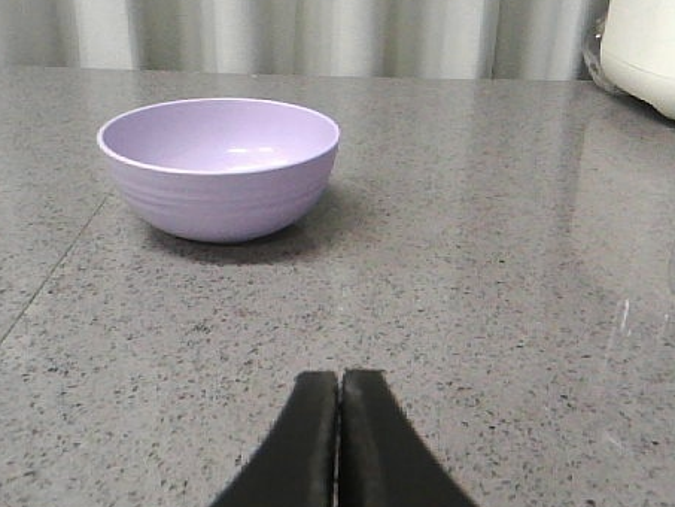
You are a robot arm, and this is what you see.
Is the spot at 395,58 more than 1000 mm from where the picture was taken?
no
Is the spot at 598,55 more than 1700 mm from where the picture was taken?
no
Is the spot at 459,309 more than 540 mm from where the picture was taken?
no
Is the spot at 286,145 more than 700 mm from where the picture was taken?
no
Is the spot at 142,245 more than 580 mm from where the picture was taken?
no
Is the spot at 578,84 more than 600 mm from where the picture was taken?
yes
